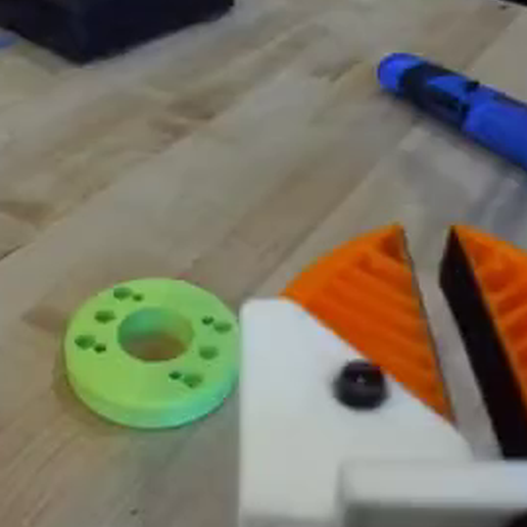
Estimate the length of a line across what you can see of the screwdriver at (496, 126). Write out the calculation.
True span ≈ 4.4 cm
Edge pixels: (486, 146), (513, 98)
Apparent span = √((513 − 486)² + (146 − 98)²) = 55 px
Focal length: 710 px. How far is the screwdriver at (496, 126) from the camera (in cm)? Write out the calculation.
Distance from the camera = focal length × true span / apparent span = 710 × 4.4 / 55 = 56.8 cm
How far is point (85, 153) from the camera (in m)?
0.527
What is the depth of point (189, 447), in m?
0.332
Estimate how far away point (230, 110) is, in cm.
60.3
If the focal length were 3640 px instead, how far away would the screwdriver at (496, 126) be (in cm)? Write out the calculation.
Distance from the camera = focal length × true span / apparent span = 3640 × 4.4 / 55 = 291.2 cm
